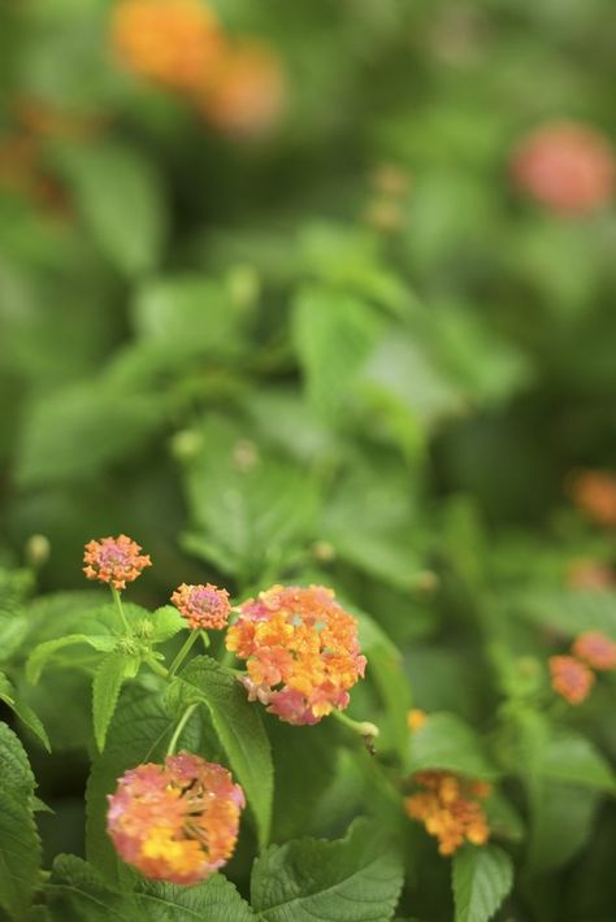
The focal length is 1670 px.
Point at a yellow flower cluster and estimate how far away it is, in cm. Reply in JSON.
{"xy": [450, 809], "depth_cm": 46.2}
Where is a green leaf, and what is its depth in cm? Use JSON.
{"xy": [235, 733], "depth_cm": 40.6}
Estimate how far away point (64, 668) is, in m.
0.467
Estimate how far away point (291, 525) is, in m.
0.528
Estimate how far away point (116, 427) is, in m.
0.584
